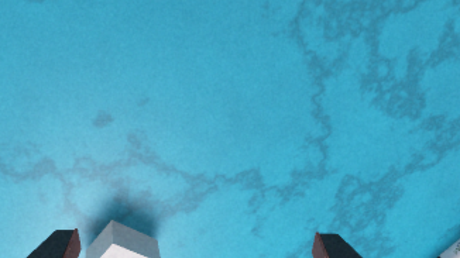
Query: How far forward of the tool tip is the block at column 122, row 257, along the tool axis?
Result: approx. 0.07 meters
Query: Which direction along each gripper axis, and how far, to get the fingertips on point column 51, row 116?
Result: left by 0.08 meters; up by 0.00 meters; forward by 0.08 meters
Query: Would you say the block at column 122, row 257 is left or right of the gripper?
Result: left
